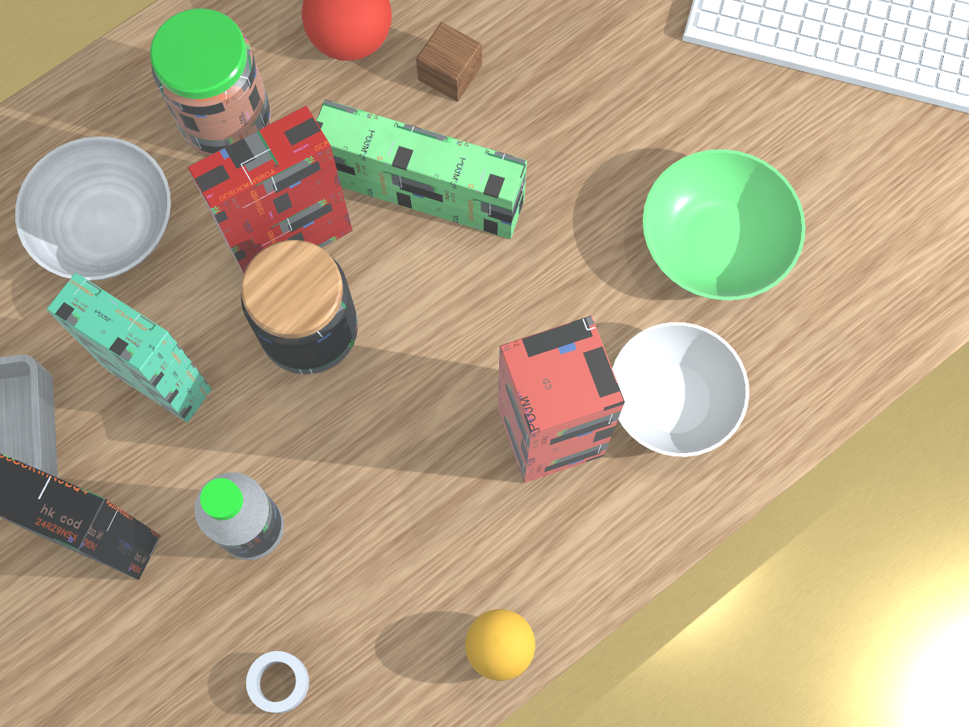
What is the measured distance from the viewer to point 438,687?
1.085 metres

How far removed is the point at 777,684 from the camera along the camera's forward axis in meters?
1.826

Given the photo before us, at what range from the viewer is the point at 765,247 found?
3.888 feet

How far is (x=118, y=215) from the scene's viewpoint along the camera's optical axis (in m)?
1.199

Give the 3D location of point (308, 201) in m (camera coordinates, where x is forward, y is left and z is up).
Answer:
(1.094, 0.146, 0.134)

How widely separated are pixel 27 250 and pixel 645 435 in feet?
1.835

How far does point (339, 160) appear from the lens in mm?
1150

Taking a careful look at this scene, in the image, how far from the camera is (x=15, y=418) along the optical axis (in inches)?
45.13

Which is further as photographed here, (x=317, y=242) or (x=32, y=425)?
(x=317, y=242)

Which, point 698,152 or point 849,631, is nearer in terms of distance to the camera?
point 698,152

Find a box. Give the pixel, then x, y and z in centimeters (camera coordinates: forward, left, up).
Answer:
[130,346], at (99.4, 26.6, 1.2)

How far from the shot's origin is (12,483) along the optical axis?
95.9cm

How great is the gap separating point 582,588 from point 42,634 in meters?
0.451

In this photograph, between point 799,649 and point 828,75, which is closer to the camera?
point 828,75

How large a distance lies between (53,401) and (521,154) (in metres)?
0.472

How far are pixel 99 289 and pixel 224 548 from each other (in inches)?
8.96

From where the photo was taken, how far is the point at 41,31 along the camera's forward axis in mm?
2115

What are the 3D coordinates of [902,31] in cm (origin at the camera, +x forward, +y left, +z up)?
(123.5, -39.0, 31.0)
